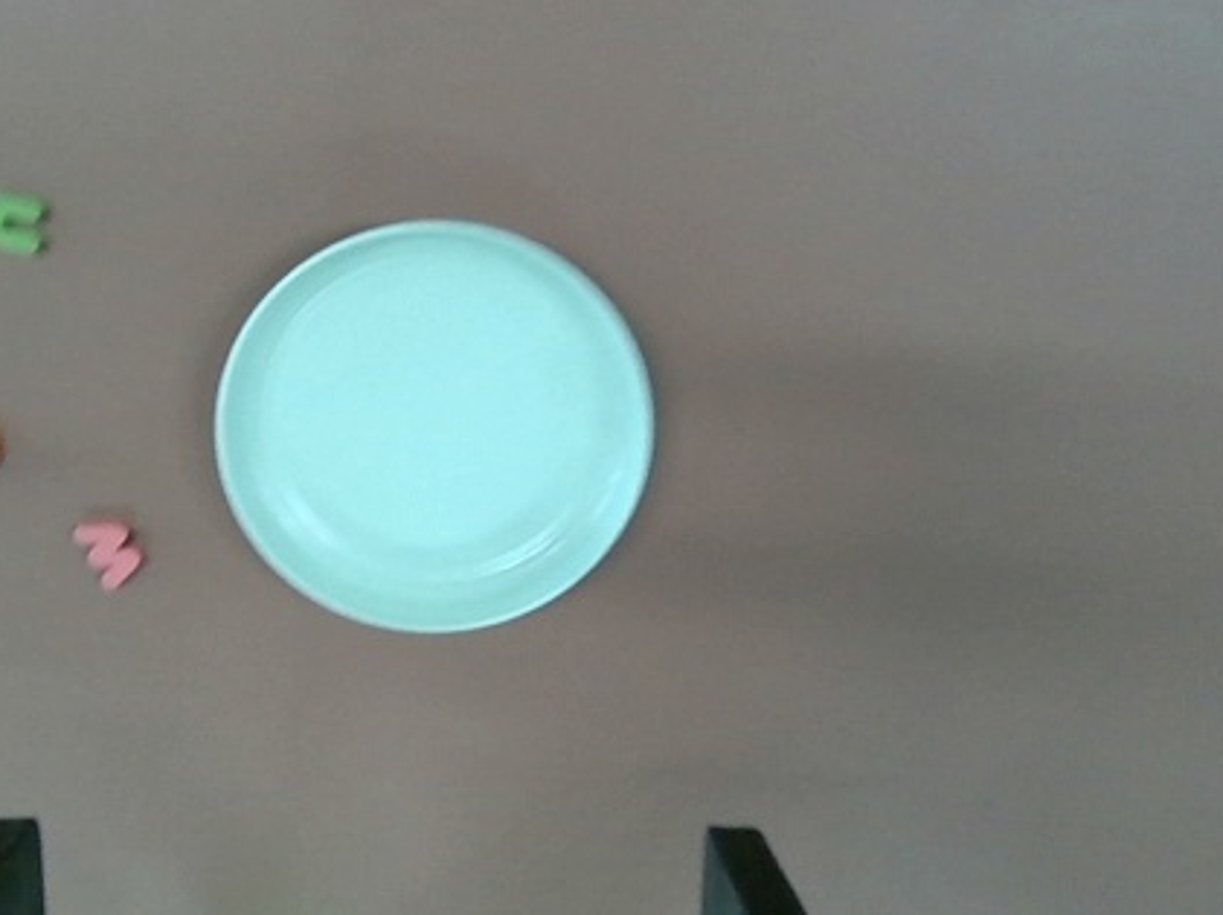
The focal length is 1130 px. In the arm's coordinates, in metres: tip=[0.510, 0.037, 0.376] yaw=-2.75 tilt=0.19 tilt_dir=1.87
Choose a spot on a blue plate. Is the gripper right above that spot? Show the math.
Blue plate: at (434, 396)
Going straight down, the gripper lands at: (439, 326)
Error right in the picture: about -0.002 m
Error up in the picture: about -0.035 m
Picture right, in the arm's axes = (cos(yaw), sin(yaw)) = (cos(-2.75), sin(-2.75)) = (-0.924, -0.382)
Picture up, in the arm's axes = (-sin(yaw), cos(yaw)) = (0.382, -0.924)
Move = error right * picture right + error up * picture up = -0.002 * (-0.924, -0.382) + (-0.035) * (0.382, -0.924) = (-0.012, 0.033) m
Target = tip + move = (0.510, 0.037) + (-0.012, 0.033) = (0.498, 0.070) m
Distance to move = sqrt((-0.012)^2 + 0.033^2) = 0.035 m
Lined up (within 0.02 m)? 0.035 >= 0.02, so no
